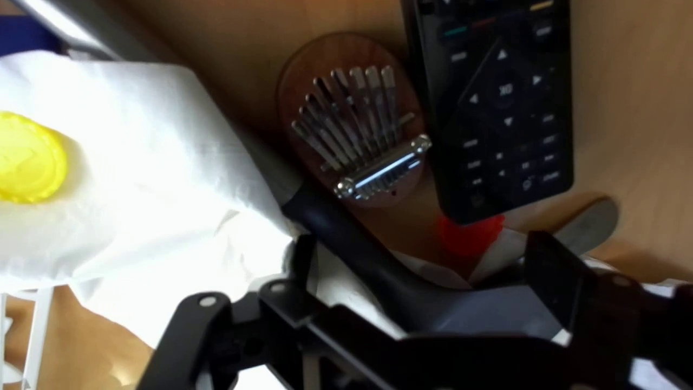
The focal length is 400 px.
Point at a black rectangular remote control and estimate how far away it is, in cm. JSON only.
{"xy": [489, 45], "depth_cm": 13.8}
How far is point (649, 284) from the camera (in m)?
0.228
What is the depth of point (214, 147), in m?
0.124
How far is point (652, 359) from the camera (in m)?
0.116
